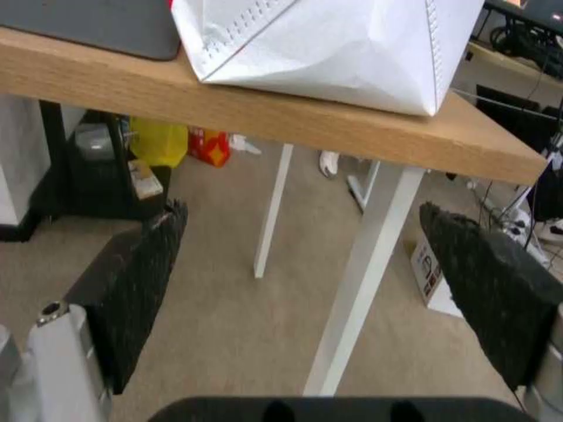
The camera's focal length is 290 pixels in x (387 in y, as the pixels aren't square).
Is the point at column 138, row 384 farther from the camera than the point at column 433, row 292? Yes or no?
No.
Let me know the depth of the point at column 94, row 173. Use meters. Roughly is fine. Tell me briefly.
Roughly 1.15 meters from the viewpoint.
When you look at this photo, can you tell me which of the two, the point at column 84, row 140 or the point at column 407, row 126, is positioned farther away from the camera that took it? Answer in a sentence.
The point at column 84, row 140 is more distant.
